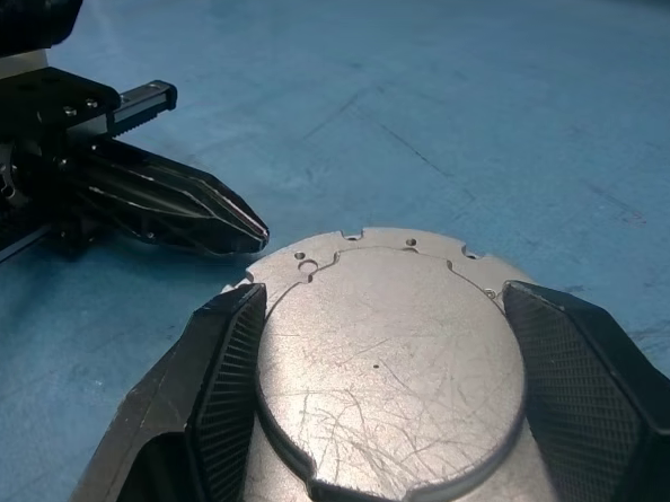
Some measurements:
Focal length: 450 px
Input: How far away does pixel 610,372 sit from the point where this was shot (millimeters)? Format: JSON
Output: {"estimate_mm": 67}
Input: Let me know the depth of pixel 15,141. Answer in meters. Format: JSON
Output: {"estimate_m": 0.142}
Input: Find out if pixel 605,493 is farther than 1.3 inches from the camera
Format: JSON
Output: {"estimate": true}
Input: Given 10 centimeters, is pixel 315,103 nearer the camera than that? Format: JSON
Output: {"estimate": false}
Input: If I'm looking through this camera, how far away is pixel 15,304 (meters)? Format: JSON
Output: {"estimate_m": 0.154}
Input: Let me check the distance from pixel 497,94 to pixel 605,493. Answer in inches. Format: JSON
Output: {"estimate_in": 9.0}
